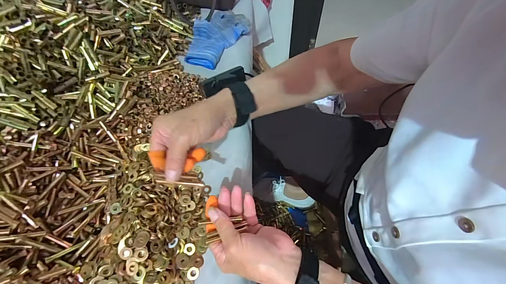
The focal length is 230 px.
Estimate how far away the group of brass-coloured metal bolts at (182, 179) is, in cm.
29.8
